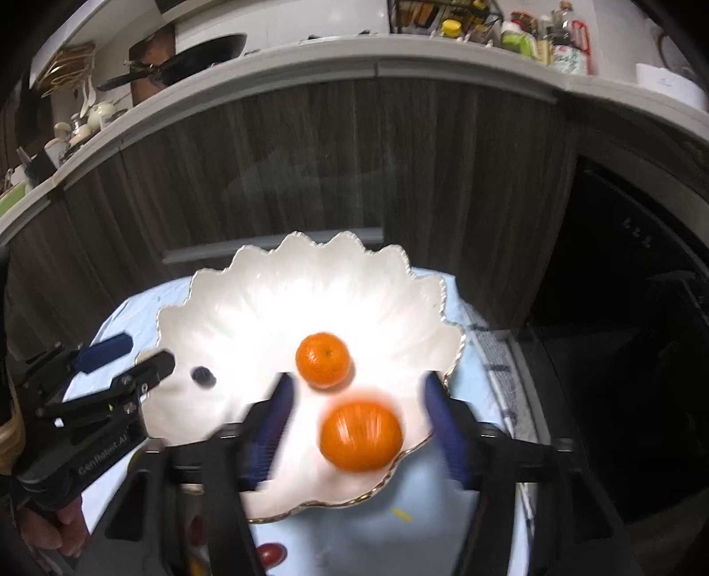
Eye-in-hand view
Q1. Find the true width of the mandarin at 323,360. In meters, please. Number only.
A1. 0.044

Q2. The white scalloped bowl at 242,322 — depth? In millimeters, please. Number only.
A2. 294

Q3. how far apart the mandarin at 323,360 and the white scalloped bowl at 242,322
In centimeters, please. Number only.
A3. 13.4

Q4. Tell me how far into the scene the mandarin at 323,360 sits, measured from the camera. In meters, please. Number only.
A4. 0.214

